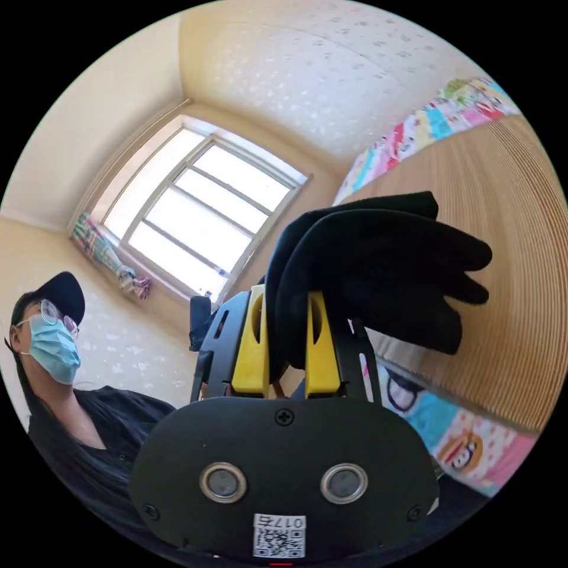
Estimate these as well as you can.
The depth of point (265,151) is 148.1 cm.
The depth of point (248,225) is 169.2 cm.
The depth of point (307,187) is 166.5 cm.
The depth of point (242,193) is 163.0 cm.
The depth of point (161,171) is 140.4 cm.
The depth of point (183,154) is 144.6 cm.
